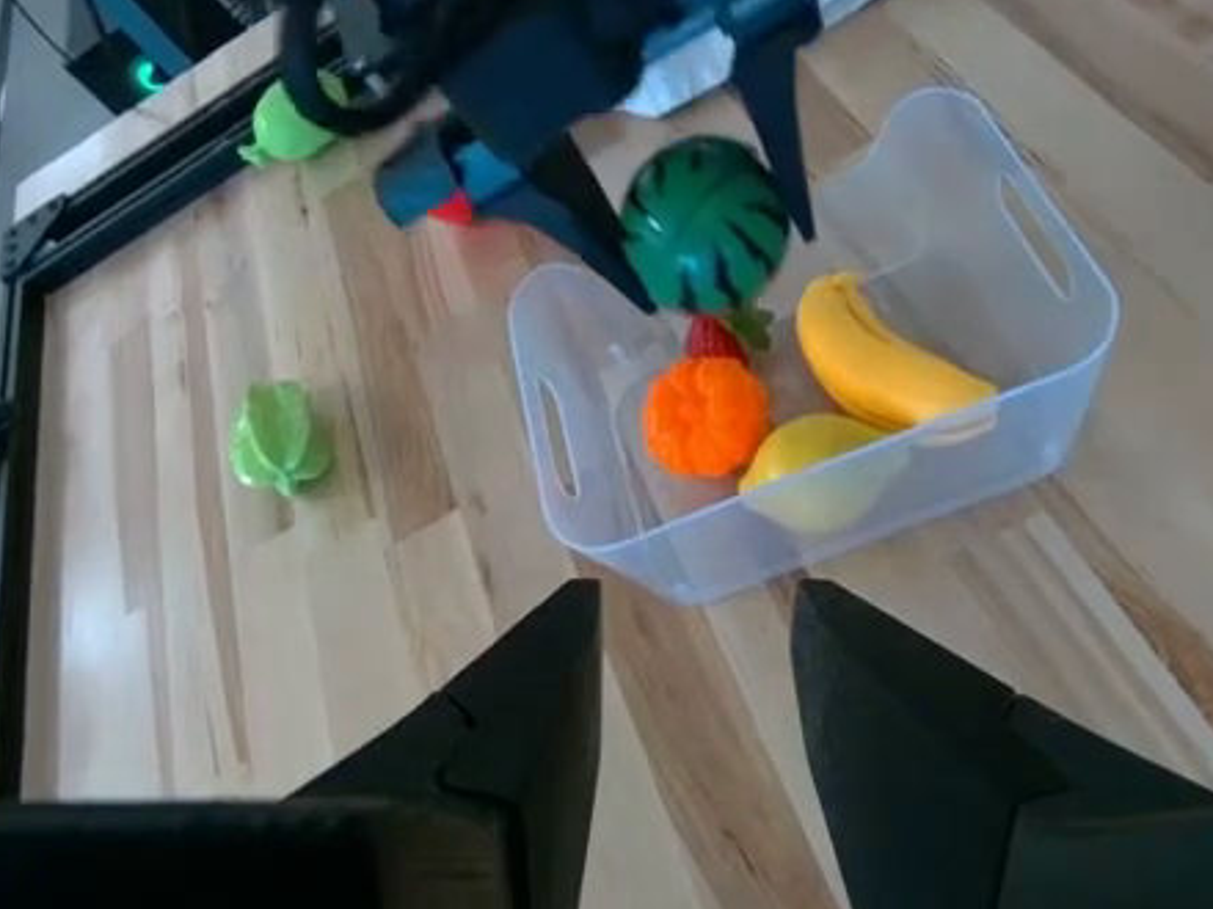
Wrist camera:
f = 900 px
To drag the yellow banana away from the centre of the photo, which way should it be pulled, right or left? right
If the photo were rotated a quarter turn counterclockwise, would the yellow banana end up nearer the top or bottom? top
